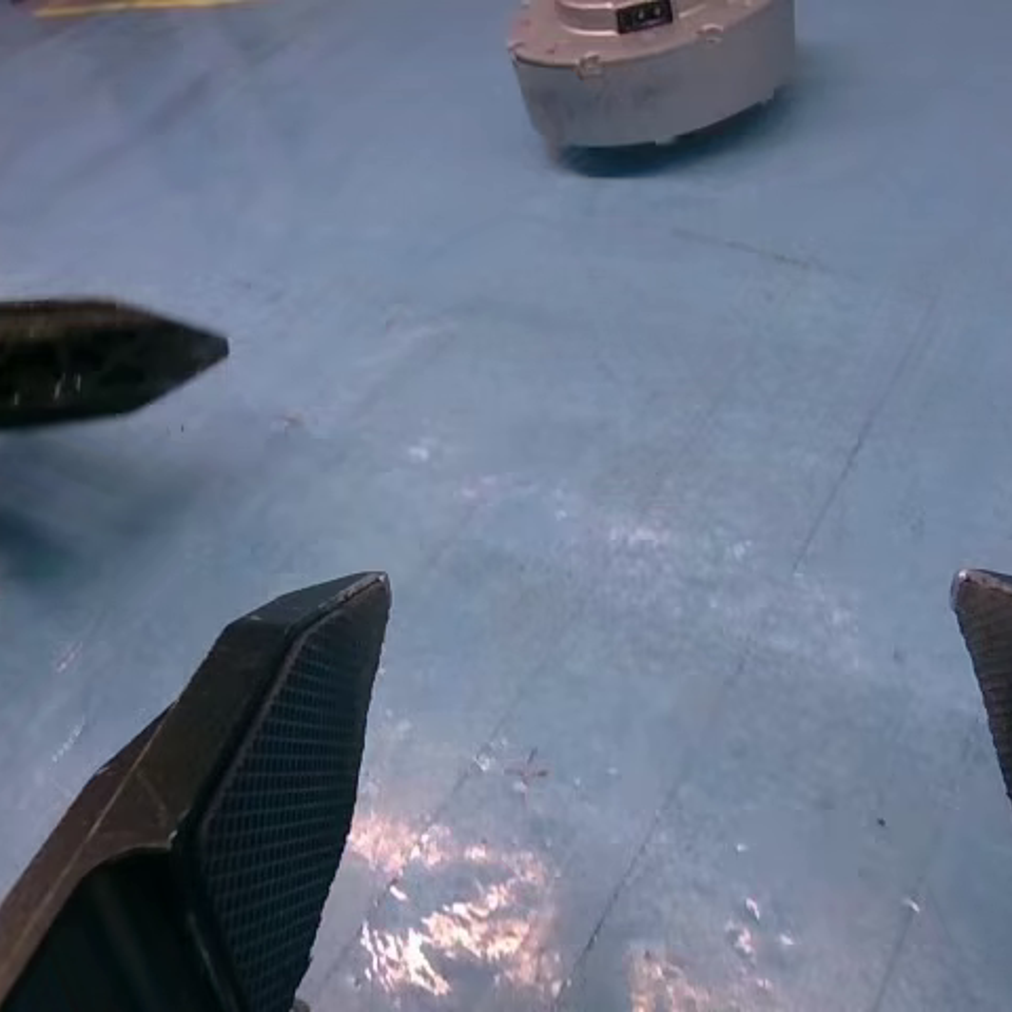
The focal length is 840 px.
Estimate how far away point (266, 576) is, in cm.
18.9
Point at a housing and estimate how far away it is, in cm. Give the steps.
Location: (654, 74)
Endpoints: (517, 81), (791, 81)
Size in pixels = 791 − 517 = 274 px
Actual size ≈ 8.9 cm
Distance from the camera = focal length × actual size / size in pixels = 840 × 8.9 / 274 = 27.3 cm
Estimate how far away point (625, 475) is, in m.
0.18
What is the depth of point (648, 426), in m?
0.19
